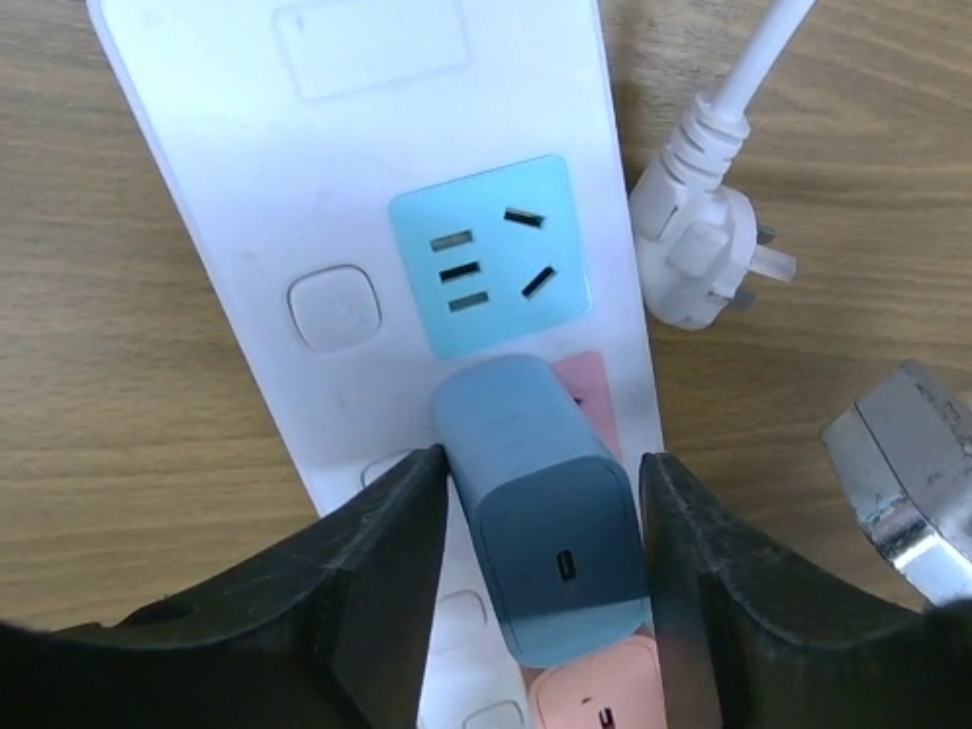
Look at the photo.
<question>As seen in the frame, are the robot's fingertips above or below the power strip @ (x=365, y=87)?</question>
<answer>below</answer>
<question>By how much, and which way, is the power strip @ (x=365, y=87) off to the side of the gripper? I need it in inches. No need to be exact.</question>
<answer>left: 1 inch</answer>
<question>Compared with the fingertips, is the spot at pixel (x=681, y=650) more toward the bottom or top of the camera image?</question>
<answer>bottom</answer>
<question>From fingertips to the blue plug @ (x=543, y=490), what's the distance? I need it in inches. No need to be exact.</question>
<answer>1 inch</answer>
